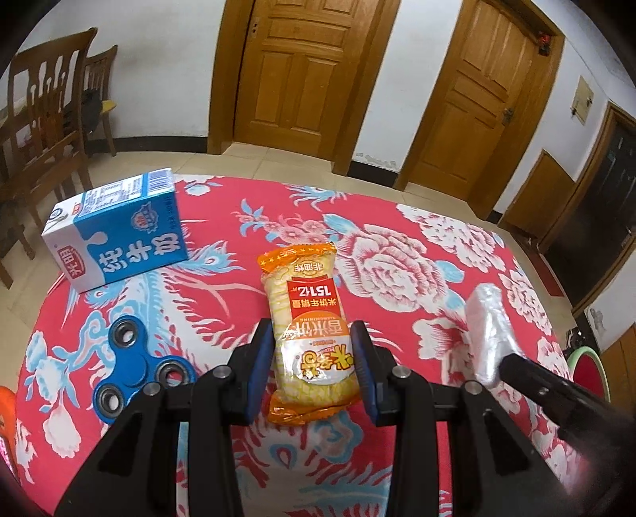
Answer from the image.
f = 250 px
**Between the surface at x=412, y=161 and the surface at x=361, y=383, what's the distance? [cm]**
About 173.6 centimeters

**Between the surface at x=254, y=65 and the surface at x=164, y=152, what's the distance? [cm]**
About 90.7 centimeters

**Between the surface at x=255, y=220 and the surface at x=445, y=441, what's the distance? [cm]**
About 24.0 centimeters

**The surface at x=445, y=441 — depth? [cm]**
About 11.2 centimeters

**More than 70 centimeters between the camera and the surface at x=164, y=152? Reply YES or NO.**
YES

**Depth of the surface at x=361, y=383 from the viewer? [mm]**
About 87 millimeters

